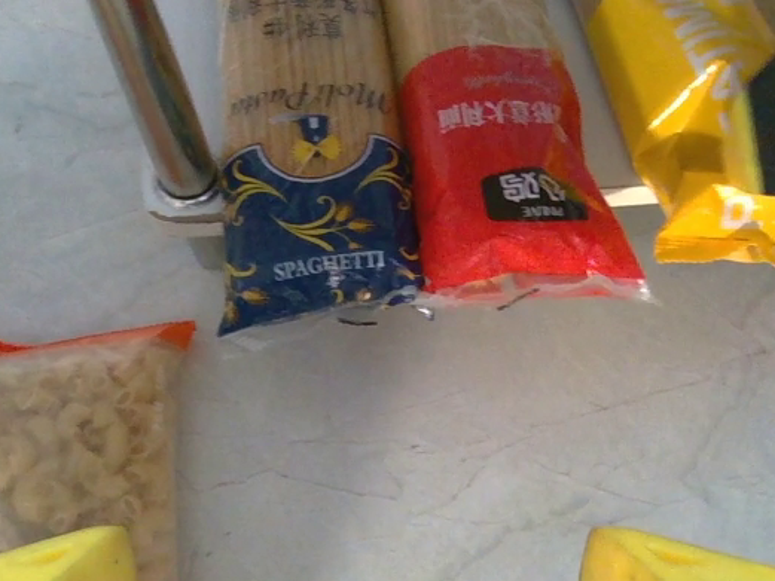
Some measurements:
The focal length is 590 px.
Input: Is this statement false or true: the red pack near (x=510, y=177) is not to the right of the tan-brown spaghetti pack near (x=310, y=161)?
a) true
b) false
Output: b) false
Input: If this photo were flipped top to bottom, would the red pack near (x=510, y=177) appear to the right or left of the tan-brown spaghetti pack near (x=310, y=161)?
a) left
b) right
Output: b) right
